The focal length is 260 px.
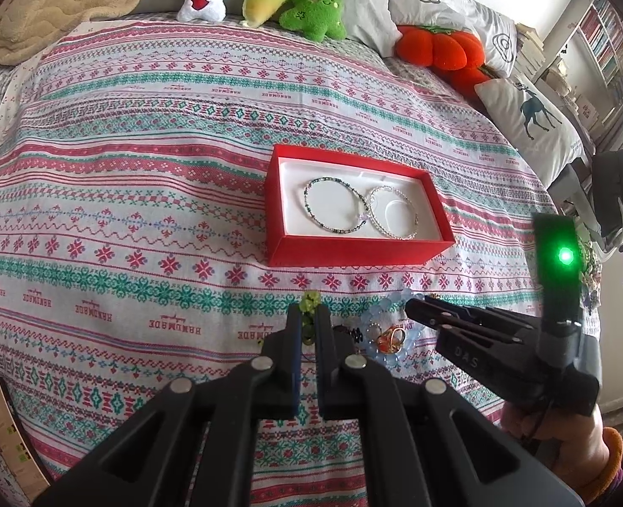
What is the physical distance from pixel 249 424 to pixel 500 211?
525 mm

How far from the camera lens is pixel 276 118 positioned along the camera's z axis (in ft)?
0.92

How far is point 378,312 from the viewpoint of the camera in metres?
0.24

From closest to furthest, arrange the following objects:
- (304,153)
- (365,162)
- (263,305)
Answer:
(263,305)
(304,153)
(365,162)

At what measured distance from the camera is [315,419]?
174mm

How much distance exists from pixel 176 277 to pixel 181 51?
35.5cm

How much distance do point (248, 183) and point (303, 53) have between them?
0.28 meters

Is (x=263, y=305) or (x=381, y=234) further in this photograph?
(x=381, y=234)

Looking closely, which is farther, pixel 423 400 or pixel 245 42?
pixel 245 42

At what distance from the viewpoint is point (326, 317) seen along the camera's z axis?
0.11 meters

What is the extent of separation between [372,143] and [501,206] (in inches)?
12.00

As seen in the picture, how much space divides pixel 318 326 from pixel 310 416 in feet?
0.39

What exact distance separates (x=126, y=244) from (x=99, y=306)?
55 millimetres

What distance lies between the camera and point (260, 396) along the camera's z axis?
0.07 metres

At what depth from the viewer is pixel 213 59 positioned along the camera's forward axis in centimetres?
29.2

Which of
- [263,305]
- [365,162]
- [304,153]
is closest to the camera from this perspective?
[263,305]

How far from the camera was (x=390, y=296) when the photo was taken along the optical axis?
248 millimetres

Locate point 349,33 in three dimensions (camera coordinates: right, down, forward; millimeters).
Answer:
(108, -604, 525)

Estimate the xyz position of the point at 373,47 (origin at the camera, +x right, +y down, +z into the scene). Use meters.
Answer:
(0.194, -0.623, 0.594)

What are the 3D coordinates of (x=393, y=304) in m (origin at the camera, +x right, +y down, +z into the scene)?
(0.081, 0.050, 0.246)

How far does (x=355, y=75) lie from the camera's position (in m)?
0.37

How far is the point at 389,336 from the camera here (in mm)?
231

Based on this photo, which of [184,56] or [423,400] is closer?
[423,400]
